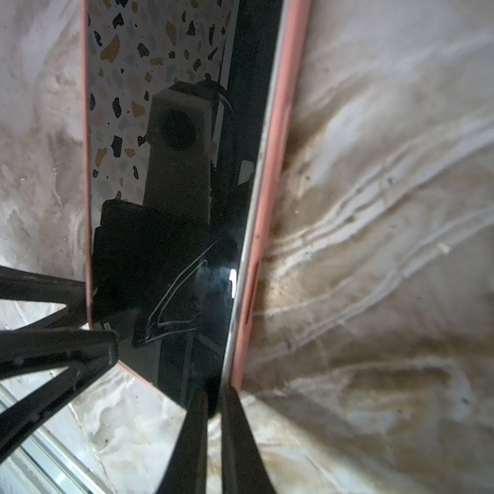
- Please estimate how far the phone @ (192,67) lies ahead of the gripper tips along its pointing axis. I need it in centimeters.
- about 3.2 cm
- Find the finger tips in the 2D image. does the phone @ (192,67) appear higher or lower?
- higher
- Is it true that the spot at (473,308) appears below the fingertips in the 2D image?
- no
